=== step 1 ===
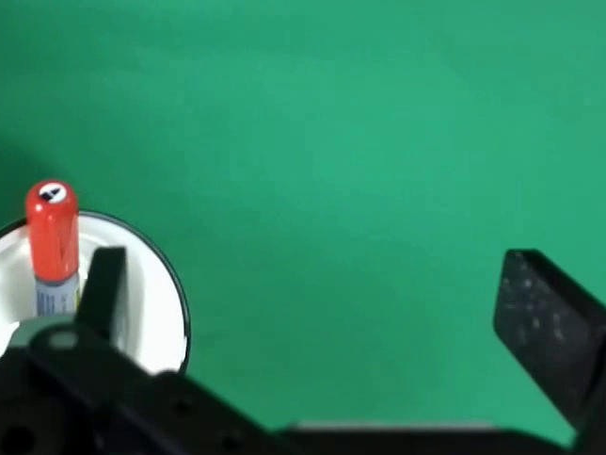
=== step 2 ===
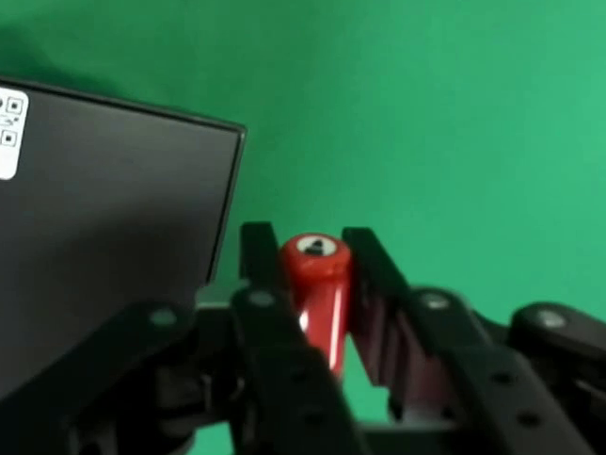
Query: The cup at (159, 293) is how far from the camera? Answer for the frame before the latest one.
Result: It's roughly 26.5 cm from the lens.
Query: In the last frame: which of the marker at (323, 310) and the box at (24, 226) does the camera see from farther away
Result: The box, I'd say.
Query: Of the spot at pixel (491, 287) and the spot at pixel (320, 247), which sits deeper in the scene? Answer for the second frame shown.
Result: It would be the spot at pixel (491, 287).
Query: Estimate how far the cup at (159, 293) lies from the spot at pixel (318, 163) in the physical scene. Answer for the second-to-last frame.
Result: My estimate is 16.7 cm.
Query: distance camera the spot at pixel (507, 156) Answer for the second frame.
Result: The camera is 39.0 cm from the spot at pixel (507, 156).
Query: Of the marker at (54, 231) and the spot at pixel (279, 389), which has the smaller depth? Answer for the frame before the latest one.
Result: The marker at (54, 231) is closer.
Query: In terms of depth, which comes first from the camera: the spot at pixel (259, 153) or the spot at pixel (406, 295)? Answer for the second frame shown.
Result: The spot at pixel (406, 295).
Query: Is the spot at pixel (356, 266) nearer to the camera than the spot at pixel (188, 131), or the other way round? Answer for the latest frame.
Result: Should be the spot at pixel (356, 266).
